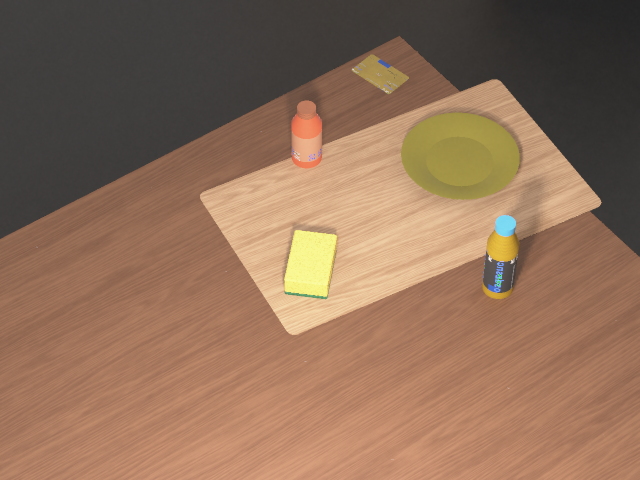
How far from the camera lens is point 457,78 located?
4.21 meters

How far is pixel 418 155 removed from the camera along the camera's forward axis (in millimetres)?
2906

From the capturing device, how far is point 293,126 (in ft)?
9.34

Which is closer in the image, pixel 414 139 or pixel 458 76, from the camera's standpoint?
pixel 414 139

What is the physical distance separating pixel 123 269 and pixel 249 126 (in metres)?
0.36

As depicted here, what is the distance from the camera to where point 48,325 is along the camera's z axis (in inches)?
106.07

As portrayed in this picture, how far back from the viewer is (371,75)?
3038 mm

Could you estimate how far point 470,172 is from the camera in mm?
2890

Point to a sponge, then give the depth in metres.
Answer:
[310, 264], 2.723 metres

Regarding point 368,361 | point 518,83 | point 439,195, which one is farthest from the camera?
point 518,83

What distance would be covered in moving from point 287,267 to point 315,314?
0.274 ft

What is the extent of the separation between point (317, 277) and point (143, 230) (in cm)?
30.3

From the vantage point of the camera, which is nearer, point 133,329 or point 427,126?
point 133,329

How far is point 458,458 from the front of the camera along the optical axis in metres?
2.54

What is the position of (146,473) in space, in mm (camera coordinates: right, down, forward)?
(-244, 329, 2526)

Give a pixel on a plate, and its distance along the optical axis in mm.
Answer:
[460, 156], 2912 mm

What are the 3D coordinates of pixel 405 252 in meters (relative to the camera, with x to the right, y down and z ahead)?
(0.133, 0.019, 2.787)

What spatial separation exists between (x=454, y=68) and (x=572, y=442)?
70.99 inches

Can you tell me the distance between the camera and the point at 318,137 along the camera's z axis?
9.375 ft
